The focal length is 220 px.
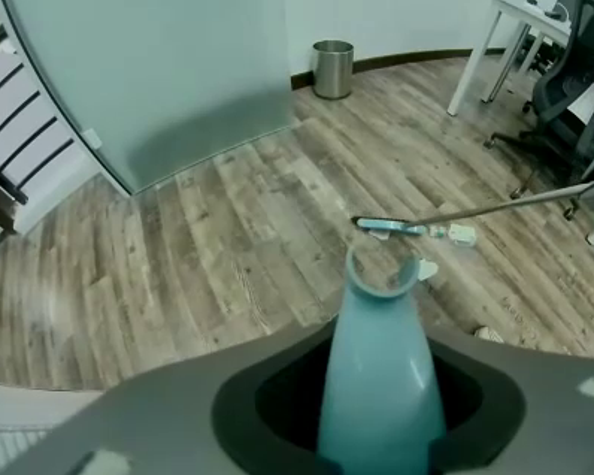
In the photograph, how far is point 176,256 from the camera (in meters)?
0.862

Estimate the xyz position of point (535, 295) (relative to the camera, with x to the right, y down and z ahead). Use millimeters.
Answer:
(898, 266, 558)

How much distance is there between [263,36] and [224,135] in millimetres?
463

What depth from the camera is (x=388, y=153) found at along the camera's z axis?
95.3cm

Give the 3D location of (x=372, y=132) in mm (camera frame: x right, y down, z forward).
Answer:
(369, -546, 1028)

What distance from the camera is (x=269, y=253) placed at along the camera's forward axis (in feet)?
2.676

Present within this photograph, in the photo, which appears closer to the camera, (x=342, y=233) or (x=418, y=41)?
(x=342, y=233)

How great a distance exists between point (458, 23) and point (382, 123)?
5.124 feet

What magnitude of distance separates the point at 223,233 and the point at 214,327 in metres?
0.336

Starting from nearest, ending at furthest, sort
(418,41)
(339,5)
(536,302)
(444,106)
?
(536,302), (339,5), (444,106), (418,41)

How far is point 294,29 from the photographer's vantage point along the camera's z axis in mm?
957

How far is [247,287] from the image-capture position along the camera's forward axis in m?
0.773

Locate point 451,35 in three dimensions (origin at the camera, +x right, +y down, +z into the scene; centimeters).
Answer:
(126.5, -183.4, 120.5)

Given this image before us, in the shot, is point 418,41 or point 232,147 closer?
point 232,147

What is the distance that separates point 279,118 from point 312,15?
65.4 centimetres

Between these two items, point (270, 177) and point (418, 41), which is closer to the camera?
point (270, 177)

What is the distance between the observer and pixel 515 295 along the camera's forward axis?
22.89 inches

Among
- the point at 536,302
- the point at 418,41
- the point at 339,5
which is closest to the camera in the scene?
the point at 536,302

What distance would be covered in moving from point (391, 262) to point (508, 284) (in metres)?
0.483

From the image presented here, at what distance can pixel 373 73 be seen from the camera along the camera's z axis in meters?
1.319

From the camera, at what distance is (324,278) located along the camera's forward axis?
2.449ft

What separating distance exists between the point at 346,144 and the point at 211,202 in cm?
66.8

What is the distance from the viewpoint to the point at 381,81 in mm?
1263
